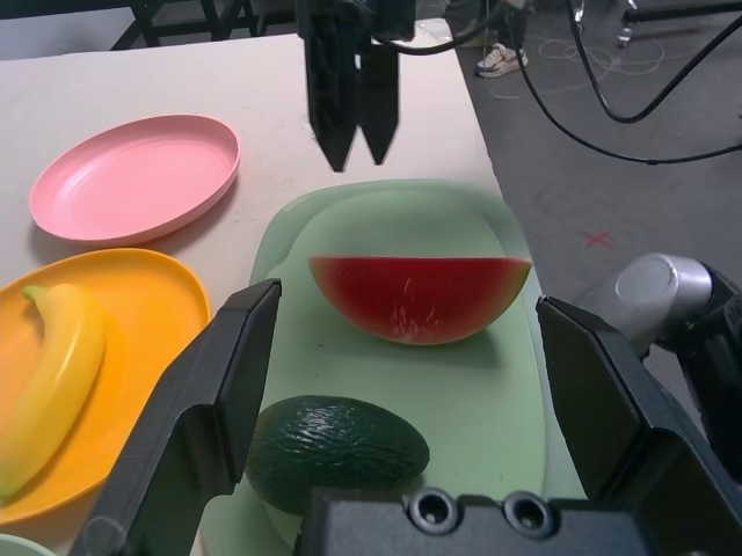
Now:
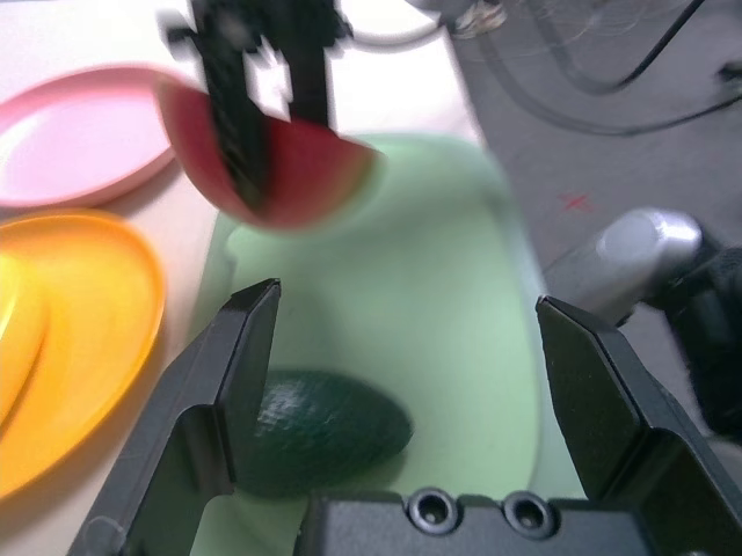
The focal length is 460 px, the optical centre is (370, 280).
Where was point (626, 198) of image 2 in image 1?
[649, 236]
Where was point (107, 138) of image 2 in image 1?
[159, 180]
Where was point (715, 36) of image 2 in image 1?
[739, 78]
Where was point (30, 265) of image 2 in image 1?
[92, 295]
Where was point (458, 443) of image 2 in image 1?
[472, 470]
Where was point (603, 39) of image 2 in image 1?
[625, 81]
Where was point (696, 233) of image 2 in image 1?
[706, 279]
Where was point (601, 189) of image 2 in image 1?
[623, 227]
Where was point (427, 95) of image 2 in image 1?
[450, 145]
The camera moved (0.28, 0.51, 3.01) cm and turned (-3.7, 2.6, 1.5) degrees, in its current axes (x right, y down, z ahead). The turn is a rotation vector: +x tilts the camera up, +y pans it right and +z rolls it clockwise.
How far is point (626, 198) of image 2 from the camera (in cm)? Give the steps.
Match in image 1: (649, 236)
Lens distortion: small
With the camera's turn undone = (649, 236) rotated by (3.7, -2.6, -1.5) degrees = (622, 200)
Parallax in x = 622 - 626 = -4 px, too small to triangulate
Depth ≈ 136.5 cm
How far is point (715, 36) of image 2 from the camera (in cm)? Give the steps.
Match in image 1: (739, 78)
Lens distortion: small
With the camera's turn undone = (739, 78) rotated by (3.7, -2.6, -1.5) degrees = (711, 40)
Parallax in x = 711 - 715 = -4 px, too small to triangulate
Depth ≈ 179.7 cm
